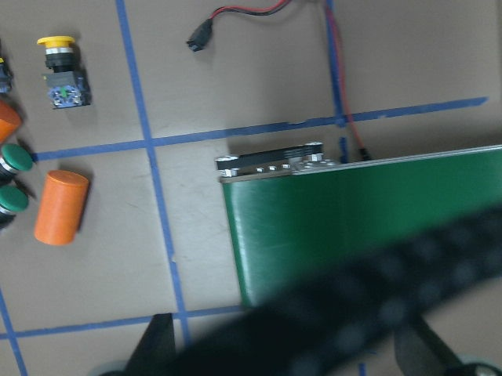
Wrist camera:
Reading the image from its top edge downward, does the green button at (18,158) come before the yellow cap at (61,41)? no
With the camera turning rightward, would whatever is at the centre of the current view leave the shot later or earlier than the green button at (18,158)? later
